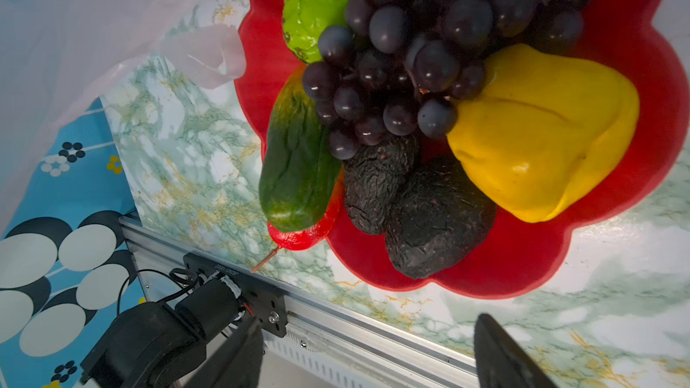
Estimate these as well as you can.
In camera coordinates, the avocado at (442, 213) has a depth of 0.162 metres.
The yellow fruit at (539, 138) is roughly 0.063 metres across.
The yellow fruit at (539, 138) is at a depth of 0.110 metres.
